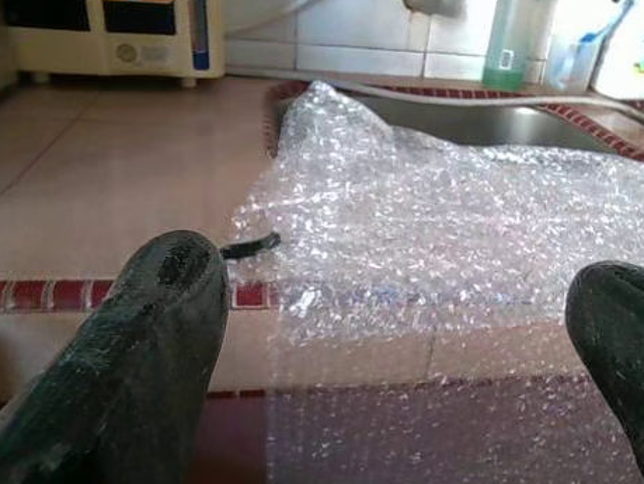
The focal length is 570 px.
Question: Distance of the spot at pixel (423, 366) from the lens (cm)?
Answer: Its depth is about 34.8 centimeters.

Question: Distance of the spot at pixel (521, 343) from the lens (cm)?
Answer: Its depth is about 34.1 centimeters.

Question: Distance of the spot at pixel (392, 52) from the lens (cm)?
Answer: Its depth is about 82.0 centimeters.

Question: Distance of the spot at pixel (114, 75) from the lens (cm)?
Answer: Its depth is about 63.8 centimeters.

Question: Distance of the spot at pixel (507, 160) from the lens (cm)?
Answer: Its depth is about 44.0 centimeters.

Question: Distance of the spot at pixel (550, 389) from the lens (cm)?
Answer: Its depth is about 37.0 centimeters.

